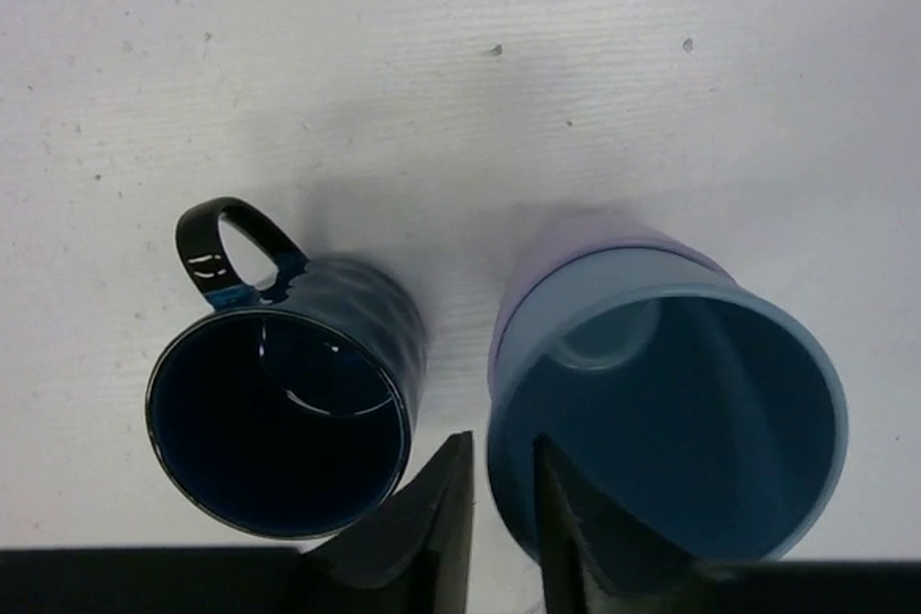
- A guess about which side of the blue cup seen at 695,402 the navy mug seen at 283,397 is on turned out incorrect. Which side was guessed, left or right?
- right
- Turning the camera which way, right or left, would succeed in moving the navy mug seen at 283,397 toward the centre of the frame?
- left
